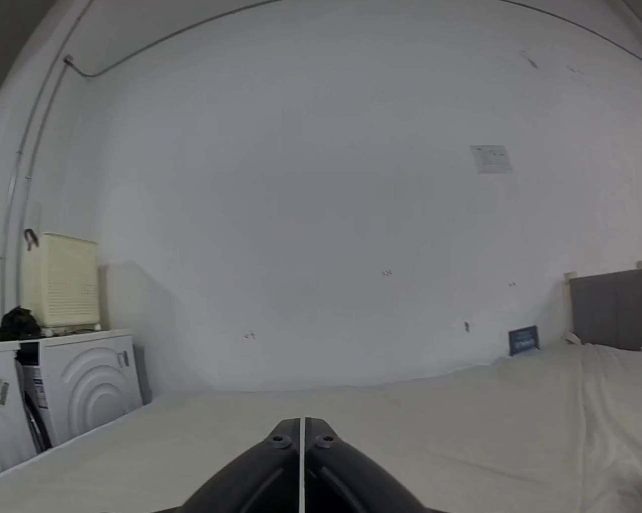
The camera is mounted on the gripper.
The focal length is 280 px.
[request] If I'm looking through this camera, how far away is the spot at (411, 59)?
A. 1.9 feet
B. 4.7 feet
C. 7.5 feet
D. 3.0 feet
[reply] B. 4.7 feet
[request] If I'm looking through this camera, how far away is the spot at (191, 315)?
A. 4.2 feet
B. 2.4 feet
[reply] A. 4.2 feet
[request] If I'm looking through this camera, how far away is the spot at (350, 291)?
A. 0.8 feet
B. 1.8 feet
C. 8.8 feet
D. 4.0 feet
[reply] D. 4.0 feet
[request] If I'm looking through this camera, how far away is the spot at (464, 449)?
A. 2.8 feet
B. 1.5 feet
[reply] B. 1.5 feet
[request] If I'm looking through this camera, how far away is the spot at (358, 397)?
A. 1.5 feet
B. 2.9 feet
C. 5.8 feet
[reply] B. 2.9 feet
